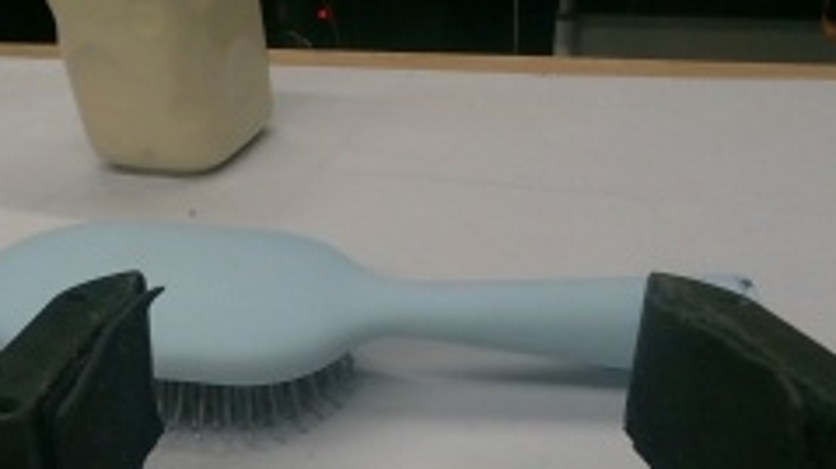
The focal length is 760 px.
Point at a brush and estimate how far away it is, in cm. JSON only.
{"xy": [267, 309], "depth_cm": 20.5}
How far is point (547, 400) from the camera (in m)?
0.219
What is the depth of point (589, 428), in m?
0.209
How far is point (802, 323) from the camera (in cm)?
23.4
